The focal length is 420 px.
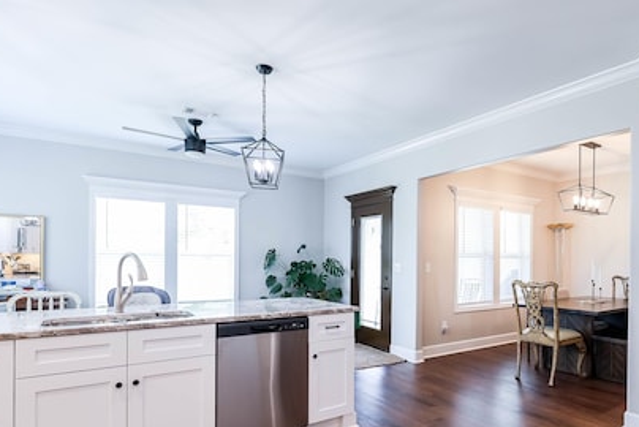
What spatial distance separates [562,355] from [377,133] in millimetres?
3470

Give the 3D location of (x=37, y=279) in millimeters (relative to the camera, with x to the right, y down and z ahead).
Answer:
(-3179, 805, 5338)

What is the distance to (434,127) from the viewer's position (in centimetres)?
481

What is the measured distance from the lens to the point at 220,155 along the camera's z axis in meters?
6.43

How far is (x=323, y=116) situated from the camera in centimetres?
463

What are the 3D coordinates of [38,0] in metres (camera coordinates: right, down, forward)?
(-1.60, -1.21, 2.91)

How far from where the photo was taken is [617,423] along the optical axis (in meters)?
2.88

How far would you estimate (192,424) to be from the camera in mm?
2609

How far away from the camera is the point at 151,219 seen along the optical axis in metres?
6.12

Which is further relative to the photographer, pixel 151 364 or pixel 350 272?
pixel 350 272

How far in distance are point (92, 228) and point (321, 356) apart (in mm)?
3997

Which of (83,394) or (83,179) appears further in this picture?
(83,179)

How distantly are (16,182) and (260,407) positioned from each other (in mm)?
4399

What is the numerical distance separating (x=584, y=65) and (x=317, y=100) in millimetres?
2312

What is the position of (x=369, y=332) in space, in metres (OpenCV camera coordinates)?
(0.77, 1.79, 6.02)

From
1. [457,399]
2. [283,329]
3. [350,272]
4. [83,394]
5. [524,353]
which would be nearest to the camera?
[83,394]

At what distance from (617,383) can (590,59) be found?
3294 millimetres

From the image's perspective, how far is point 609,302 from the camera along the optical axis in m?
4.68

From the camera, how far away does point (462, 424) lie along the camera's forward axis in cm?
305

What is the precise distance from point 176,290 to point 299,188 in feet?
8.10

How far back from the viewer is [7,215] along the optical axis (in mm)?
5416

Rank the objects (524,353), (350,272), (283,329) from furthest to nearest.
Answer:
(350,272), (524,353), (283,329)

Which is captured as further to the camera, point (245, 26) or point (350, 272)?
point (350, 272)
